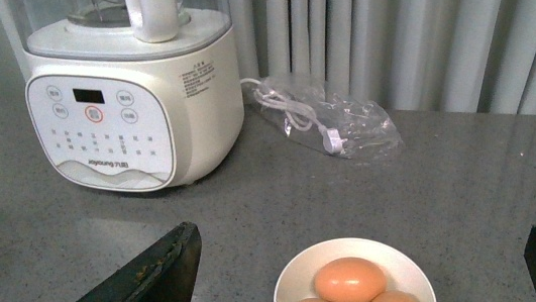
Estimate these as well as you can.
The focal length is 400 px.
Question: Determine whether the white bowl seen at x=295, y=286 is positioned to the right of the gripper in the frame.
A. Yes
B. No
Answer: B

Question: How far is the egg seen at x=348, y=282 from the end of the gripper fingers?
A. 436 millimeters
B. 224 millimeters
Answer: B

Question: Do the fingers need to come up or go down in the wrist cam's view to aim at the white bowl?
A. up
B. down
Answer: B

Question: How far must I push the gripper forward so the fingertips line up with the white bowl?
A. 88 millimeters
B. 141 millimeters
Answer: B

